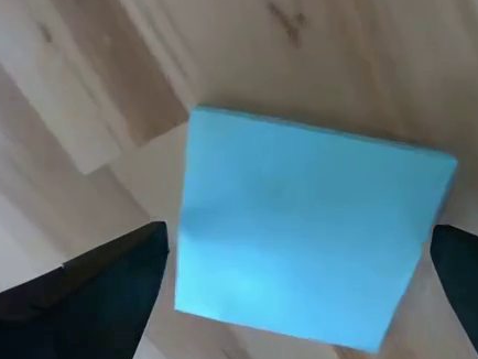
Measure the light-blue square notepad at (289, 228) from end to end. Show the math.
Real span ≈ 7.7 cm
Opposite edges: (181, 208), (420, 254)
Span in the image = sqrt((420 - 181)^2 + (254 - 208)^2) = 243 px
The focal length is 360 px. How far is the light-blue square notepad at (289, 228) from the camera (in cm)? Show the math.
Distance = focal length * real span / span in the image = 360 * 7.7 / 243 = 11.4 cm
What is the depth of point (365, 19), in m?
0.094
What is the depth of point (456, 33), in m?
0.093
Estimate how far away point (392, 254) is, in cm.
11.3
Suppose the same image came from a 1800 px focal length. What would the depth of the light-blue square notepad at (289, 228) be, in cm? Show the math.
Distance = focal length * real span / span in the image = 1800 * 7.7 / 243 = 57.0 cm
